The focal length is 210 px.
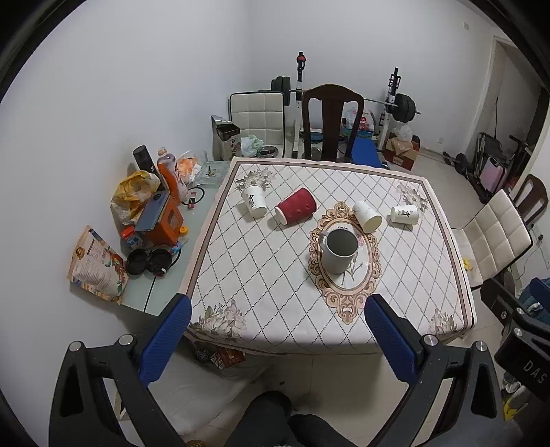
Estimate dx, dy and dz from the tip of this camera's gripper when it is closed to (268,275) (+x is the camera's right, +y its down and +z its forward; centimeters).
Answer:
(-2.1, 8.1, 42.4)

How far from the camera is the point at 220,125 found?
117.1 cm

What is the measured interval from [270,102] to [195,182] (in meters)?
0.938

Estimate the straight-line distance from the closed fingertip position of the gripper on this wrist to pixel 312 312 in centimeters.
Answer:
40.2

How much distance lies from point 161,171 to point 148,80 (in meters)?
0.385

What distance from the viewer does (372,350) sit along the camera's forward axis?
454 mm

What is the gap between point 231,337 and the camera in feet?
1.527

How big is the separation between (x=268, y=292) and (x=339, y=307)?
0.610ft

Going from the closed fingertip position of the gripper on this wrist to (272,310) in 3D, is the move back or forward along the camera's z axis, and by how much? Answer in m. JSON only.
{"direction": "forward", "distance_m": 0.365}

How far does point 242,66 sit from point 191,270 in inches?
70.59

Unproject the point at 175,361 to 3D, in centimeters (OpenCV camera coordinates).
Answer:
(-35.4, 45.1, 57.1)

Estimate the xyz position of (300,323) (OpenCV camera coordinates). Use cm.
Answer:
(5.7, 21.8, 47.2)

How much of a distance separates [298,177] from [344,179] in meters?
0.187

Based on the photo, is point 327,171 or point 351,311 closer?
point 351,311

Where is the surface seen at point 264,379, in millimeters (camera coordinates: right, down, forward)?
(-62, 759, 898)

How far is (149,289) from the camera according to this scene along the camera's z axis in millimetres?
533

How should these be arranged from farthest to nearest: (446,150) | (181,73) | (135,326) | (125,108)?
(446,150)
(181,73)
(135,326)
(125,108)

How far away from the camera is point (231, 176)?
81.5cm

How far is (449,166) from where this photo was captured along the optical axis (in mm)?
2163

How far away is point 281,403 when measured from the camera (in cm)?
65.0

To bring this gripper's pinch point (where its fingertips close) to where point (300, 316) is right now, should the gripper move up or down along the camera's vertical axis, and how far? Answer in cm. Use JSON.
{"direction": "down", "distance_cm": 16.9}

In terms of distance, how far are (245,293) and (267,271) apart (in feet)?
0.274

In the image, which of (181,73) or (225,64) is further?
(225,64)

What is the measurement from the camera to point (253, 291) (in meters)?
0.528

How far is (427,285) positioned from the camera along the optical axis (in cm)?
50.2

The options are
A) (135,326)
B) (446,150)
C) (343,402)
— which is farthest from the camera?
(446,150)

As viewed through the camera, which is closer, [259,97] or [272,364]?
[272,364]
